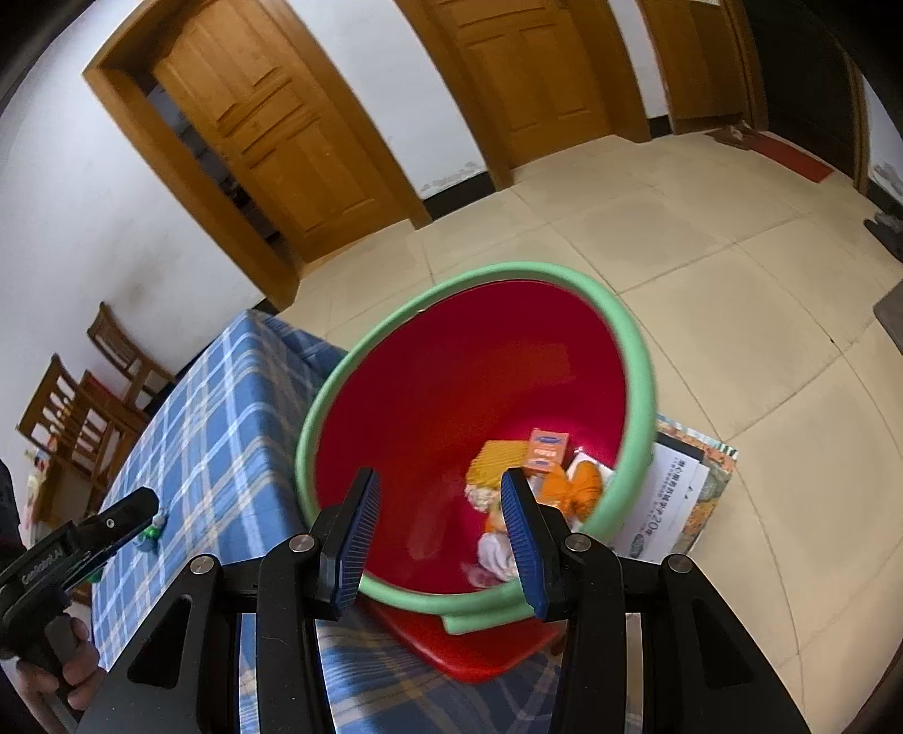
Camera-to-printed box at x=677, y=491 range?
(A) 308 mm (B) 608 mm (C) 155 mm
A
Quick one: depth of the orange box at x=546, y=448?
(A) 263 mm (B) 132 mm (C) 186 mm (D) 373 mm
D
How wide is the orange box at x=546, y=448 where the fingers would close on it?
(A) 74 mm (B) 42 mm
B
